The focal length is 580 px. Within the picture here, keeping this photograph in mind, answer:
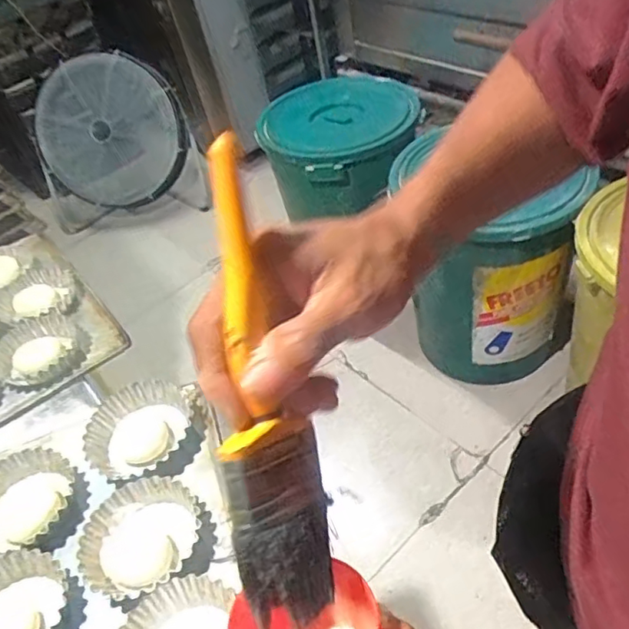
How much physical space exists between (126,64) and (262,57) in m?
0.455

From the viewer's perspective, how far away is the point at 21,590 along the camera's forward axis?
18.52 inches

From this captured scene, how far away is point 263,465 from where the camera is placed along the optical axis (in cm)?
24.5

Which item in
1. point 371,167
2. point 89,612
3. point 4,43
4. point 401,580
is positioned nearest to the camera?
point 89,612

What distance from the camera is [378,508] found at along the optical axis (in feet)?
4.157

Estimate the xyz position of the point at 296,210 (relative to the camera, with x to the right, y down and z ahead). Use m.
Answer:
(-0.042, -0.252, 1.441)

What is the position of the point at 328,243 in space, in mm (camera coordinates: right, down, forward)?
(6, -32, 267)

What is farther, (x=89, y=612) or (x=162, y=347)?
(x=162, y=347)

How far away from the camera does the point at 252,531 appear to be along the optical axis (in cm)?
24.1

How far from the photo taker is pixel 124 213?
2078 mm

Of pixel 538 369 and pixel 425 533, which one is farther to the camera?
pixel 538 369

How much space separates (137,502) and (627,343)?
0.409 meters

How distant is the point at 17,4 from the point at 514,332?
1.601 metres

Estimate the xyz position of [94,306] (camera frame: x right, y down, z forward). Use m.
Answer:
(-0.262, -0.008, 0.714)

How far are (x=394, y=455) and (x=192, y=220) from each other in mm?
1182

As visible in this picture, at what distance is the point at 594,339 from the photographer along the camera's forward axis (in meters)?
1.122

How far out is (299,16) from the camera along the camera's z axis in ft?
6.856

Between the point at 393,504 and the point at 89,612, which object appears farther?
the point at 393,504

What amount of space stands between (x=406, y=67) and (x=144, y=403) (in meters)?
1.435

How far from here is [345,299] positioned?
24.8cm

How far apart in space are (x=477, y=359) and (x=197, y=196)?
4.322 ft

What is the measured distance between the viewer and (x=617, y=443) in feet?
0.961

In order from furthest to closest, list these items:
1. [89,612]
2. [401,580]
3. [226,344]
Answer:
[401,580]
[89,612]
[226,344]
